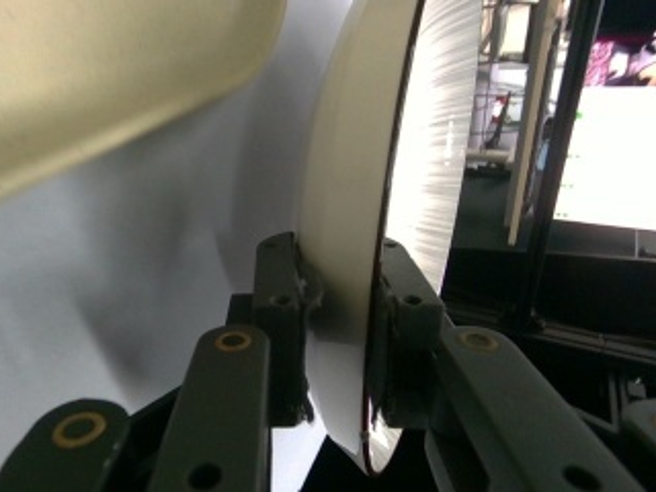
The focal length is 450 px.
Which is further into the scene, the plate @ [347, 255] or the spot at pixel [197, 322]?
spot at pixel [197, 322]

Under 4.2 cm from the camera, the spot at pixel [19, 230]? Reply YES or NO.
NO

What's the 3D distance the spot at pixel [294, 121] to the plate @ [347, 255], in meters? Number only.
0.087

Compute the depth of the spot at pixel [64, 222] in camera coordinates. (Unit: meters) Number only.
0.085

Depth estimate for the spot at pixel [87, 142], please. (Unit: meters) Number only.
0.077

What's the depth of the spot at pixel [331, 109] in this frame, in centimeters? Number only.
8.8

